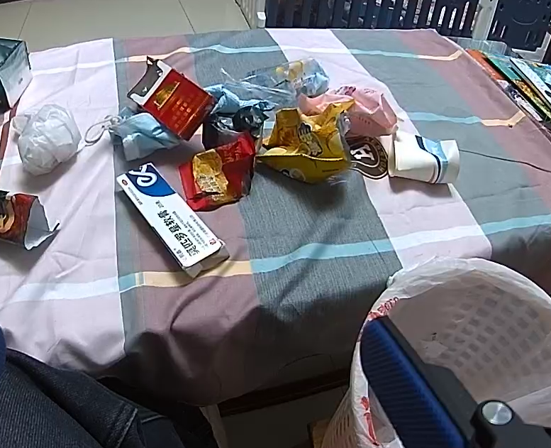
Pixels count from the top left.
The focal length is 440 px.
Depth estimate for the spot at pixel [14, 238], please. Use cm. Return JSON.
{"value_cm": 35.3}
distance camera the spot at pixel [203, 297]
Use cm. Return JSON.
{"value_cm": 37.2}
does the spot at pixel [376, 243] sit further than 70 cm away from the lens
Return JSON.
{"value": false}
